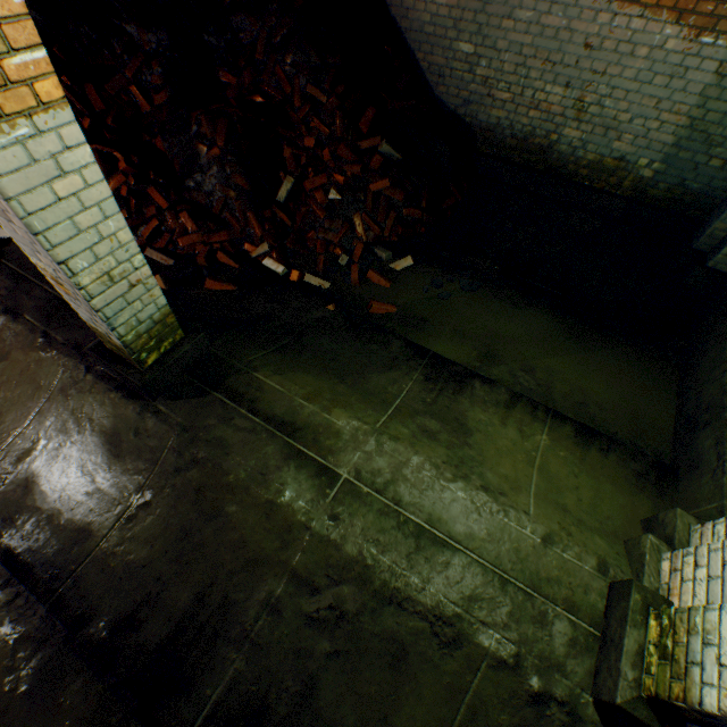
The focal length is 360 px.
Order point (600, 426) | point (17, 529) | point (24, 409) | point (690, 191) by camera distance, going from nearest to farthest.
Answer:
point (17, 529) → point (24, 409) → point (600, 426) → point (690, 191)

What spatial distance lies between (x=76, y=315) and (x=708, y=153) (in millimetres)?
6679

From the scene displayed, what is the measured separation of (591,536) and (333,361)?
246cm

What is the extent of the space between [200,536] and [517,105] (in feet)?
18.8

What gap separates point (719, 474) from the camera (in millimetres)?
2693

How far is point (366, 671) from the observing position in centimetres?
218

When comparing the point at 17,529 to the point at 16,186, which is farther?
the point at 17,529

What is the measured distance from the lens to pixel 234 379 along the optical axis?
304cm

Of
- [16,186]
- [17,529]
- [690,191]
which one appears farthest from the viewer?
[690,191]

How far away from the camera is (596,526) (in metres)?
2.66

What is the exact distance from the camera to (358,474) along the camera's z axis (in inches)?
104

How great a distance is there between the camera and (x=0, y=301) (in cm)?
340

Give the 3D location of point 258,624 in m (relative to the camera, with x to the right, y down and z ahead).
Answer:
(-0.67, 1.67, 2.33)

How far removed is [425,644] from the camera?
2156 millimetres

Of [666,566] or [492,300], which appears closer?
[666,566]

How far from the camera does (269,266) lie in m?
4.51

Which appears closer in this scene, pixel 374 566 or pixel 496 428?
pixel 374 566

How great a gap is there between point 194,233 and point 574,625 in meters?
4.98

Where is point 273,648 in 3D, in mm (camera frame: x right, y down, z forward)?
(-563, 1775, 2268)

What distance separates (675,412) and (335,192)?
14.6 feet

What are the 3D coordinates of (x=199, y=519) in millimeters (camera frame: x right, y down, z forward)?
(-1165, 1109, 2580)

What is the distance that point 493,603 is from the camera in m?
2.21

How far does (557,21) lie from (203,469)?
5.57m
